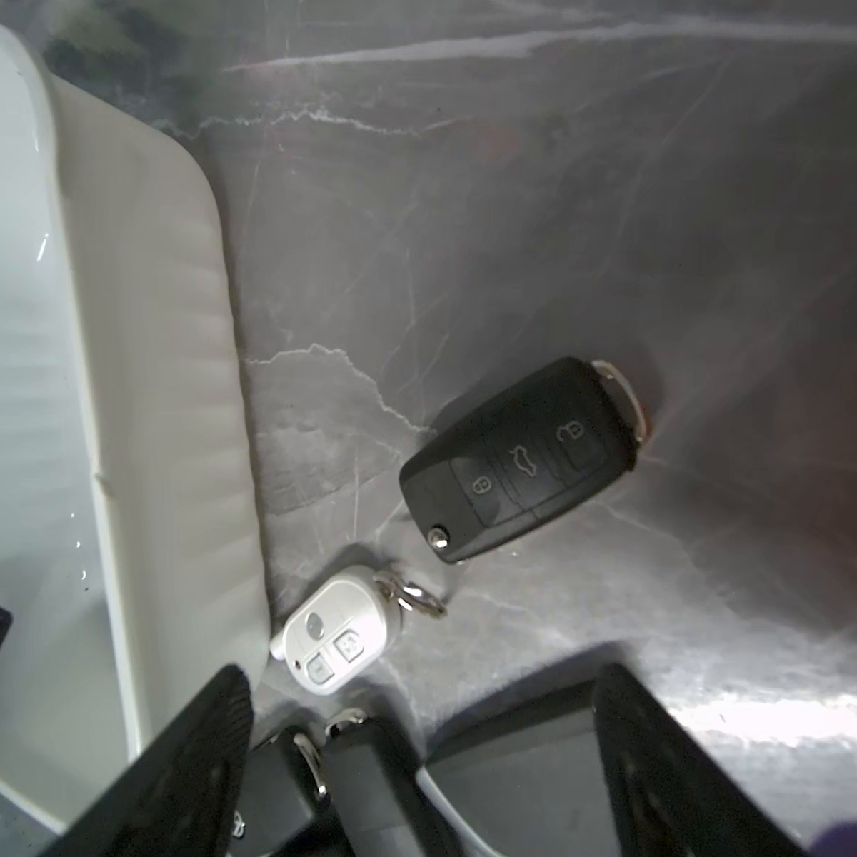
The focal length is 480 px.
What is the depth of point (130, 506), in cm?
13.6
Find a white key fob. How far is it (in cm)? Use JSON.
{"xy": [338, 632], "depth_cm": 16.5}
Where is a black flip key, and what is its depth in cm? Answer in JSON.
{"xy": [522, 460], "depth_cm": 12.5}
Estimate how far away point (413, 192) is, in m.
0.150
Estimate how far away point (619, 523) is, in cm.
13.0
